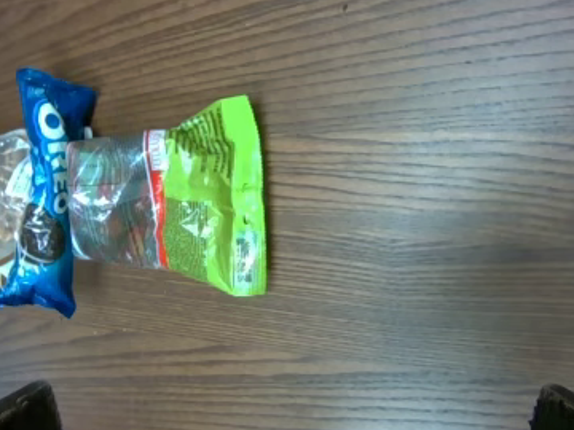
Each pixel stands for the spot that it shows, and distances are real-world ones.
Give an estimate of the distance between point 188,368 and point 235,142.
7.7 in
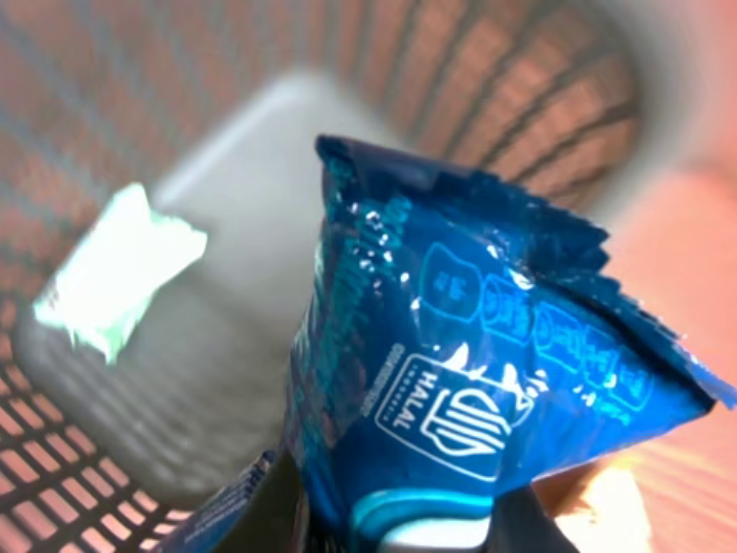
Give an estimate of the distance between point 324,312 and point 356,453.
0.9 in
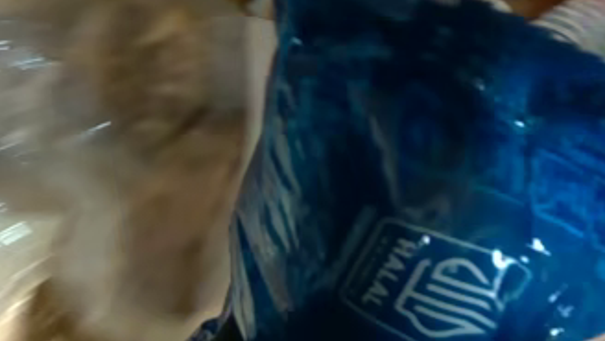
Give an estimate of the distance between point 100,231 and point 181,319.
1.4 in
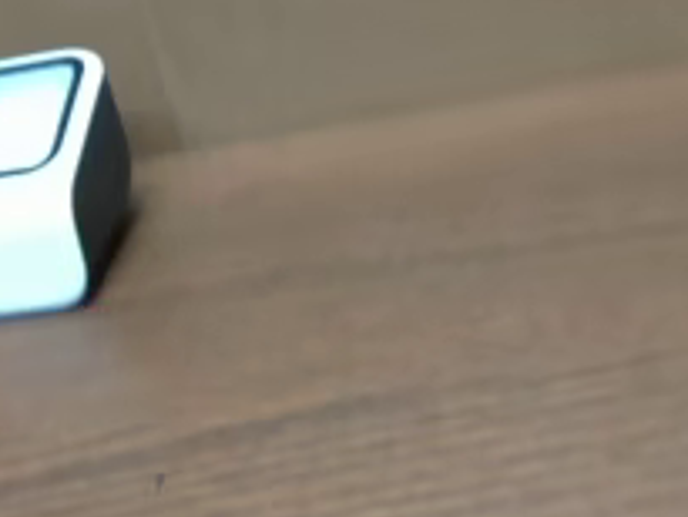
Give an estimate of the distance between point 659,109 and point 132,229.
11.2 in
